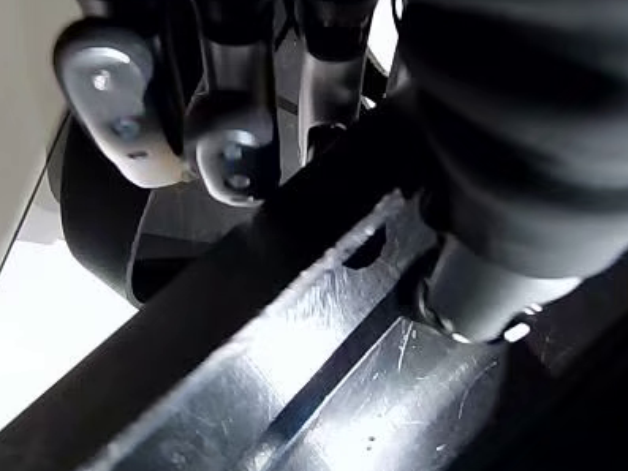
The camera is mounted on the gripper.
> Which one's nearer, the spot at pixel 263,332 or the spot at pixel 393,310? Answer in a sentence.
Between the spot at pixel 263,332 and the spot at pixel 393,310, the lens is nearest to the spot at pixel 263,332.
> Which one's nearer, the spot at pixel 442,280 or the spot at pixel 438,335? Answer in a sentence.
Between the spot at pixel 442,280 and the spot at pixel 438,335, the lens is nearest to the spot at pixel 442,280.
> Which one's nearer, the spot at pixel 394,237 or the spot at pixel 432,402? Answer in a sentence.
Between the spot at pixel 394,237 and the spot at pixel 432,402, the lens is nearest to the spot at pixel 394,237.
